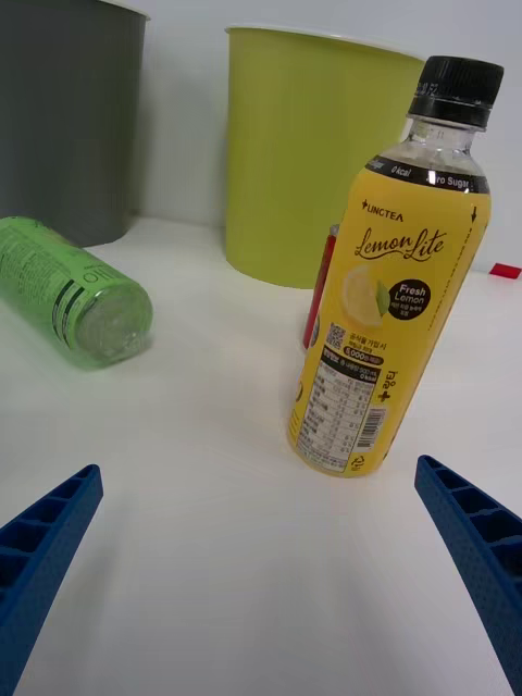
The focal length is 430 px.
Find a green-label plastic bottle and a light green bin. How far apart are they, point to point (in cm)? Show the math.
Green-label plastic bottle: pixel (73, 289), depth ≈ 27.2 cm
Light green bin: pixel (311, 153), depth ≈ 39.3 cm
Difference across the image ≈ 22.0 cm
Depth difference = 39.3 - 27.2 = 12.1 cm
Distance = √(difference across the image² + depth difference²) = √(22.0² + 12.1²) = 25.1 cm
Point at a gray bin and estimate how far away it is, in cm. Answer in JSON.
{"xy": [66, 120], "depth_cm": 40.0}
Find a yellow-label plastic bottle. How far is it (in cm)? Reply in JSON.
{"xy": [389, 294], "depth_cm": 18.5}
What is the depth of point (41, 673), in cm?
15.0
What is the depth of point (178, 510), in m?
0.215
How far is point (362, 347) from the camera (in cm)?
20.2
